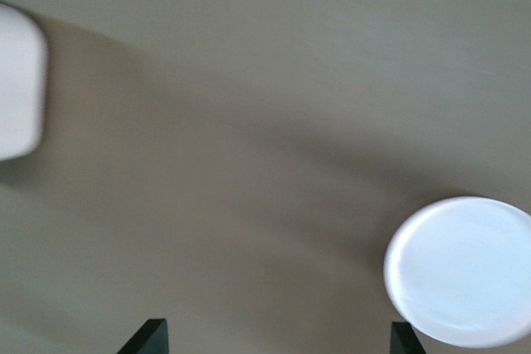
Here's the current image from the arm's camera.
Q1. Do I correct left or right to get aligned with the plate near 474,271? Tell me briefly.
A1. Hmm, right.

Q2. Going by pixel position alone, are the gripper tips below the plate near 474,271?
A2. Yes.

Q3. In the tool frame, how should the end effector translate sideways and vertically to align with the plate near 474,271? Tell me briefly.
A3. Move 0.209 m right and 0.065 m down.

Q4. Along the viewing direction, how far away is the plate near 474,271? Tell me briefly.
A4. Approximately 0.443 m.

